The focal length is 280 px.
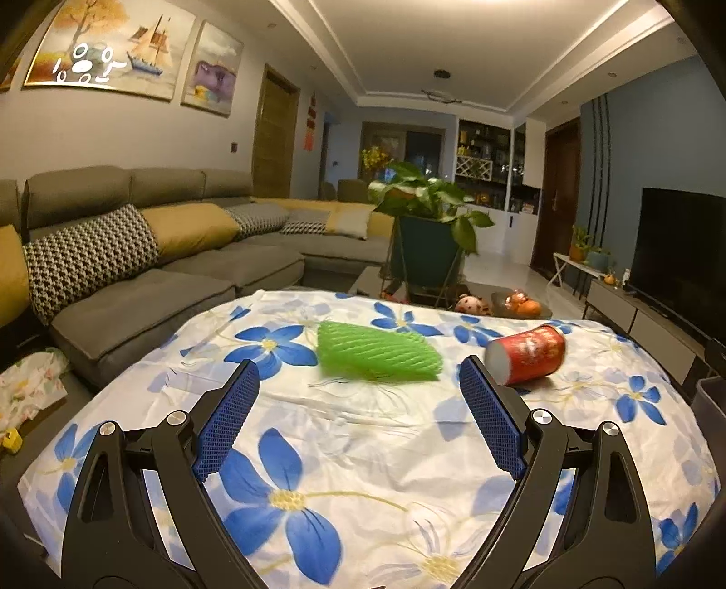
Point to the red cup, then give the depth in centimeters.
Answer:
(529, 354), 24.7 centimeters

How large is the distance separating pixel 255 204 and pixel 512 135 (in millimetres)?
4524

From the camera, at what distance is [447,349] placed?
13.34 inches

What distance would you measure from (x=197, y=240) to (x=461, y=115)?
187.47 inches

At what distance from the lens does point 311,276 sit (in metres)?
1.615

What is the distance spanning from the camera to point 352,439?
185 millimetres

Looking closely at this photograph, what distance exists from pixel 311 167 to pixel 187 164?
2.569 meters

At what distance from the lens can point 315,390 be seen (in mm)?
221

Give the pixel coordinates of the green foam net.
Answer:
(379, 354)

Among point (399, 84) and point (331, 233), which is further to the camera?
point (399, 84)

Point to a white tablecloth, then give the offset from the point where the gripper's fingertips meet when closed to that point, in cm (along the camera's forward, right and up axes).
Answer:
[363,435], offset (6.0, 0.2, -7.7)

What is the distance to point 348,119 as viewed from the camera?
4.515m

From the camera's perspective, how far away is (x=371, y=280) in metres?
1.080

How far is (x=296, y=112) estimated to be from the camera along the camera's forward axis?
299.3 centimetres

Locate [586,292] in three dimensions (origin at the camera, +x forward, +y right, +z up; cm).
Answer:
(227.4, 245.0, -3.8)

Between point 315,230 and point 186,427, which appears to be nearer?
point 186,427

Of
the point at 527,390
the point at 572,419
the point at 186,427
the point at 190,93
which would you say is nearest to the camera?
the point at 186,427

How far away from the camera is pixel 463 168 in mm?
4395

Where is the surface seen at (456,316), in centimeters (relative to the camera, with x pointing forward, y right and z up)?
(44.5, 16.0, -4.5)

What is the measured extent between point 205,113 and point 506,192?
4.636 metres
